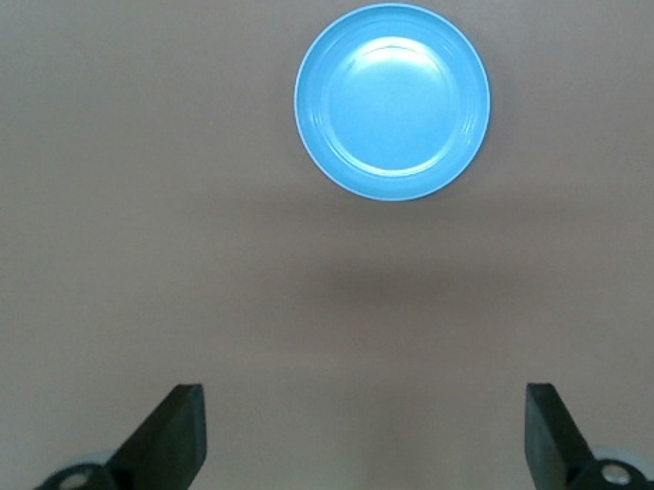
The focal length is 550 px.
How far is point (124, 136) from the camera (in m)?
0.590
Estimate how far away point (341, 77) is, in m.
0.561
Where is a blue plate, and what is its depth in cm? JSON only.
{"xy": [392, 96], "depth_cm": 56.3}
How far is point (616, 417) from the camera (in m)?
0.625
